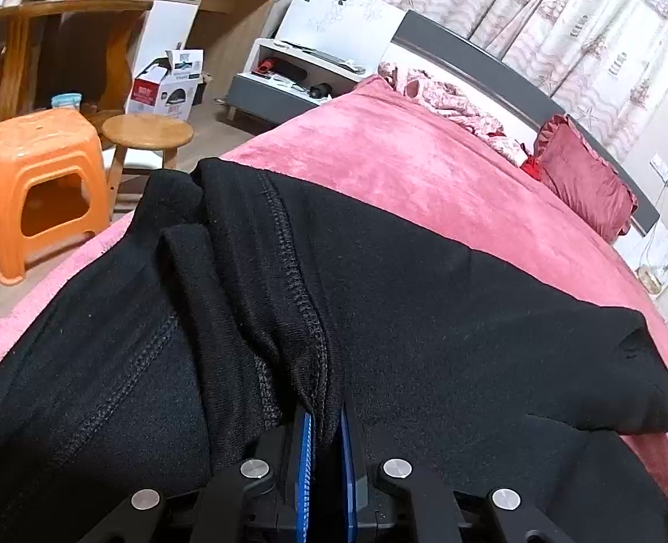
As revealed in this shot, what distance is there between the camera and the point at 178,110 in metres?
1.174

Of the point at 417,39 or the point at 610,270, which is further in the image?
the point at 417,39

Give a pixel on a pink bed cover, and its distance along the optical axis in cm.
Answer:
[411, 184], 35.7 cm

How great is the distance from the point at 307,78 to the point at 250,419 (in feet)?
5.778

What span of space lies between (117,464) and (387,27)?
185.9 centimetres

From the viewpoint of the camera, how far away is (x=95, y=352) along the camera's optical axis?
0.337ft

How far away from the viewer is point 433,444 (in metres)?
0.125

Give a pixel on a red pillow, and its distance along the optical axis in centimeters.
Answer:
(588,184), 144.1 centimeters

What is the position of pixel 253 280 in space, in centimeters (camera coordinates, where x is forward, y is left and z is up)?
(12.9, 3.0, -0.3)

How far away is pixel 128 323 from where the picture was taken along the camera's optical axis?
11.5cm

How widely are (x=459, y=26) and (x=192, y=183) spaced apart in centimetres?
181.2

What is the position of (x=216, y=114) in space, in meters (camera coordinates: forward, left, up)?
(1.597, 0.582, 0.812)

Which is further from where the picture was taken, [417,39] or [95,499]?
[417,39]

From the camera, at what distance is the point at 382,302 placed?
161mm

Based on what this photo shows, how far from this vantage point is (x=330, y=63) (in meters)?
1.369

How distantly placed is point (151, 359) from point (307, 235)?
9.2 centimetres

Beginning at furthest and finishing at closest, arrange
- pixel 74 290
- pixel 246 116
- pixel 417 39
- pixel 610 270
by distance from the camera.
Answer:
pixel 246 116
pixel 417 39
pixel 610 270
pixel 74 290

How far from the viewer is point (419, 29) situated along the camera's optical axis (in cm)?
138.9

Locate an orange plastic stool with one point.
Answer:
(45,184)

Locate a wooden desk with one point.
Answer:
(39, 47)

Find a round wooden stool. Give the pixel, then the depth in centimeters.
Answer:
(148,133), 73.3 centimeters

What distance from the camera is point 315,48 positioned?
5.004 ft
